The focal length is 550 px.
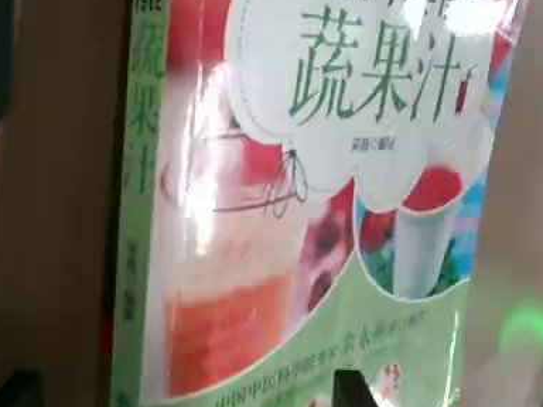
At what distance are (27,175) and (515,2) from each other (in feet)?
0.63

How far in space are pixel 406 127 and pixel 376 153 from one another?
0.02m

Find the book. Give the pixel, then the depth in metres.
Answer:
[317, 137], 0.157 metres

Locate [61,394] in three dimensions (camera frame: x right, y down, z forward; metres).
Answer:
(-0.058, 0.053, 0.145)

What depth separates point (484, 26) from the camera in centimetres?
20.6

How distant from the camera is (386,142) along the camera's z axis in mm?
182

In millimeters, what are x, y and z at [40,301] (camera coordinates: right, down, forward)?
(-57, 24, 130)

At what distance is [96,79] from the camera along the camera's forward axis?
0.12 metres

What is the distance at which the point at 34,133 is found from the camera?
0.373ft

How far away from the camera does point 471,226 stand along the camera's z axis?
245mm

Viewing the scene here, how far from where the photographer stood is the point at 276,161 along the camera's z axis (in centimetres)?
14.8

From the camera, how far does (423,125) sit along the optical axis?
0.20 m

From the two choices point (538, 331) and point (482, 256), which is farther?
point (538, 331)

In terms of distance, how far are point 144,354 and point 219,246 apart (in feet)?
0.11

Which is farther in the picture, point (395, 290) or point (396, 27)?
point (395, 290)

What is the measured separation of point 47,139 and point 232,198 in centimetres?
4.7

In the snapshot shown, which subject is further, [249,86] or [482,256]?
[482,256]

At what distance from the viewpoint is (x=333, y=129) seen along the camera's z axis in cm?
16.1
